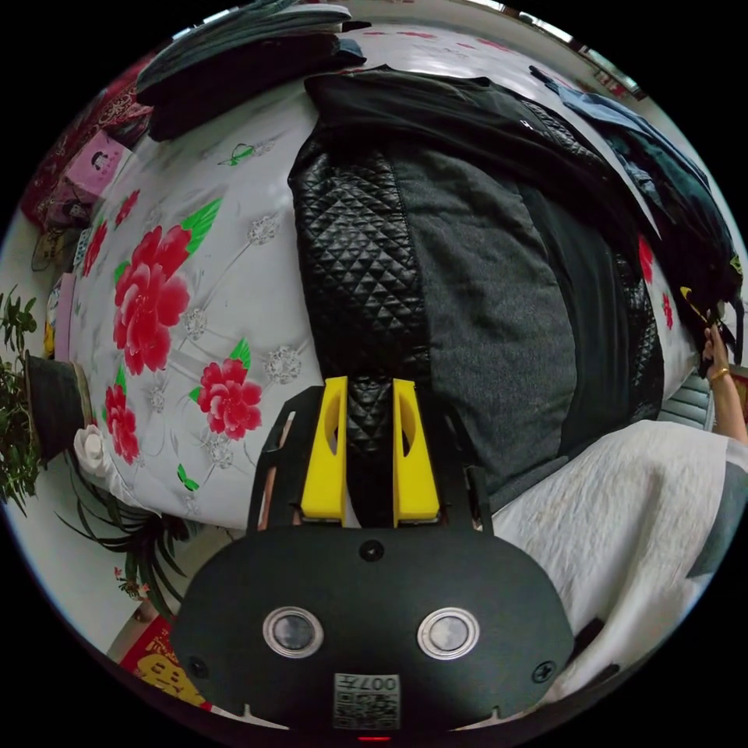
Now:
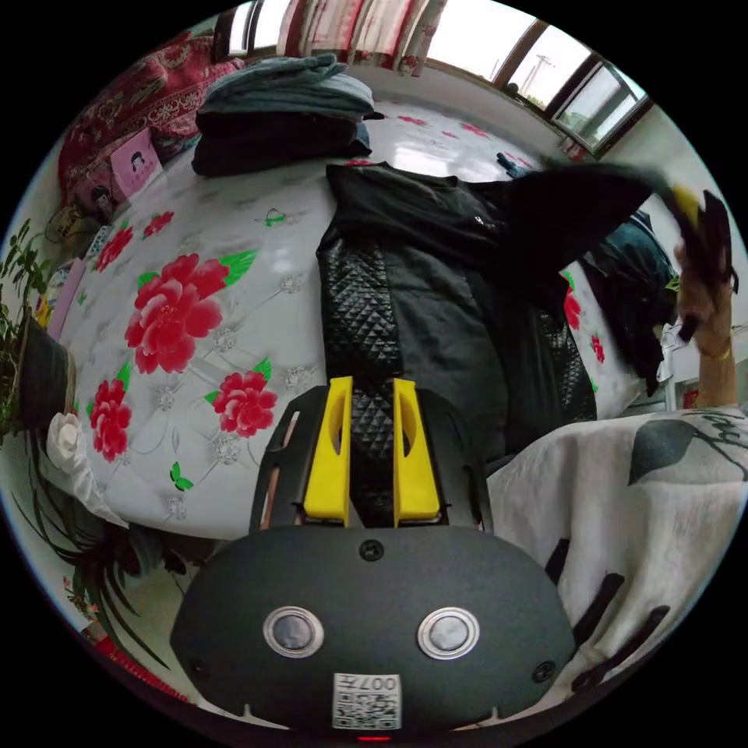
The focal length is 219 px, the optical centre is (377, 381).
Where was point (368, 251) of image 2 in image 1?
[369, 163]
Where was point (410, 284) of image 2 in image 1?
[437, 205]
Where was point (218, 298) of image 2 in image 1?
[183, 272]
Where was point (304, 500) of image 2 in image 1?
on the gripper
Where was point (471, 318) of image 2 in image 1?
[533, 256]
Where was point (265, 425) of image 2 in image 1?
[253, 424]
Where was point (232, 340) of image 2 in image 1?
[203, 323]
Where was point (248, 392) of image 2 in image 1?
[230, 385]
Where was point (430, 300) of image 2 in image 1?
[470, 227]
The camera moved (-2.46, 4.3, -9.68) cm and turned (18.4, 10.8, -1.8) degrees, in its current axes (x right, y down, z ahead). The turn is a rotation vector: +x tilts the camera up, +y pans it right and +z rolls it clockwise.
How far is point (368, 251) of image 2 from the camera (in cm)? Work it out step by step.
Match in image 1: (369, 163)
Lens distortion: too large to triangulate
Estimated depth ≈ 30.9 cm
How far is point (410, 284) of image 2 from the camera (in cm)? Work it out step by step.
Match in image 1: (437, 205)
Lens distortion: too large to triangulate
Estimated depth ≈ 31.8 cm
